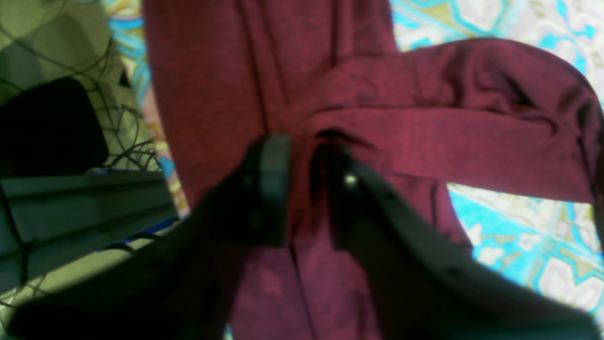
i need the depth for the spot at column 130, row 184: That's 255 mm.
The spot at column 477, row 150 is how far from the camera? Roughly 145 mm.
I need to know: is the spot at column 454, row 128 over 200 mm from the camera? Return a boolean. False
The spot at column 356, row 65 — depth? Approximately 138 mm.
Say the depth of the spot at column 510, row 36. Around 167 mm.
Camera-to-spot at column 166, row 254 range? Approximately 62 mm.
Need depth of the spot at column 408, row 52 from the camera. I'd estimate 155 mm.
